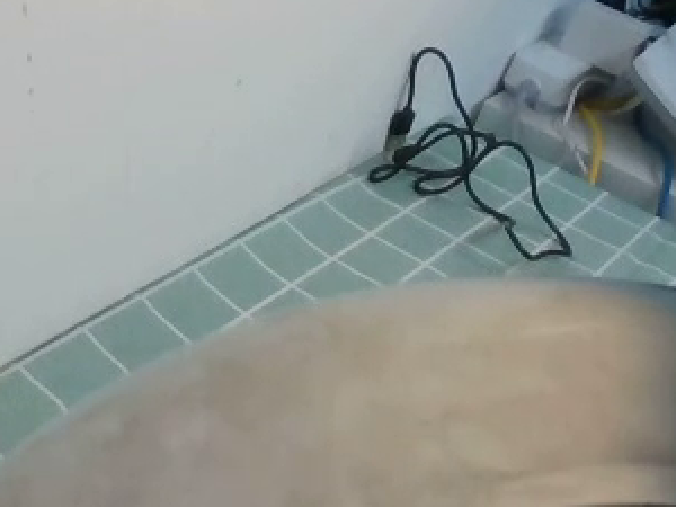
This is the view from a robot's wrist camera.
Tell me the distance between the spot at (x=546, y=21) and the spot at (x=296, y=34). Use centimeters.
37.8
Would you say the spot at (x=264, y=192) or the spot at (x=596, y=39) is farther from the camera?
spot at (x=596, y=39)
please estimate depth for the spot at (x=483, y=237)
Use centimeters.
100.9
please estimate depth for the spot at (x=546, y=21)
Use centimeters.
105.4
